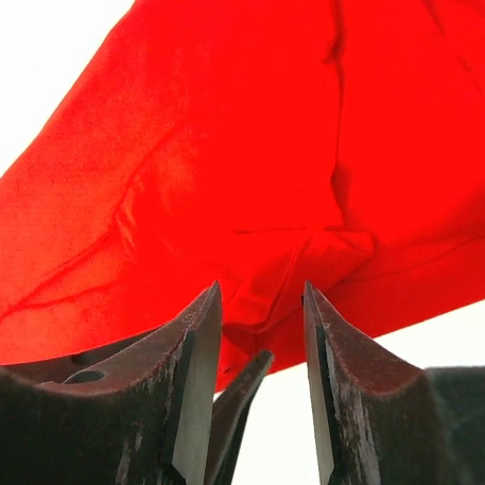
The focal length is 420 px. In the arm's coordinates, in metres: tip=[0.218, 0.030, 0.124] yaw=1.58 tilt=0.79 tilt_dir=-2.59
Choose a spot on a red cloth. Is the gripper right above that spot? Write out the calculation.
Red cloth: pixel (399, 146)
Going straight down, the gripper lands at: (342, 247)
Offset right in the picture ≈ 0.024 m
Offset up in the picture ≈ 0.054 m
Picture right, in the arm's axes = (cos(yaw), sin(yaw)) = (cos(1.58), sin(1.58)) = (-0.009, 1.000)
Picture up, in the arm's axes = (-sin(yaw), cos(yaw)) = (-1.000, -0.009)
Move = offset right × picture right + offset up × picture up = 0.024 × (-0.009, 1.000) + 0.054 × (-1.000, -0.009) = (-0.054, 0.024) m
Target = tip + move = (0.218, 0.030) + (-0.054, 0.024) = (0.164, 0.054) m
Distance to move = √((-0.054)² + 0.024²) = 0.059 m
Lined up (within 0.02 m)? 0.059 ≥ 0.02, so no
